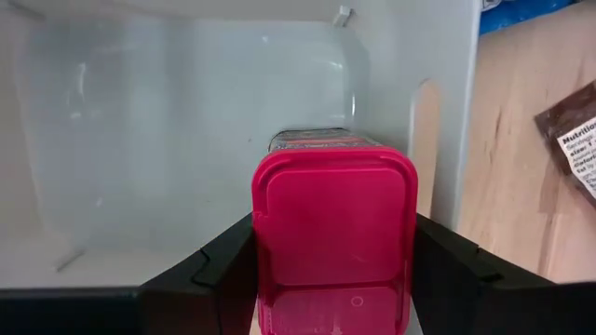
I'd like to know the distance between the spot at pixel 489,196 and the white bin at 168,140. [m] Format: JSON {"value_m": 0.185}
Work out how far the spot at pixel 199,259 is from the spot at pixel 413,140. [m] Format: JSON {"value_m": 0.135}
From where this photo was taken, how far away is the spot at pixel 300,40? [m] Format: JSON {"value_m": 0.151}
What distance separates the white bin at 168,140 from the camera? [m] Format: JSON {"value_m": 0.159}
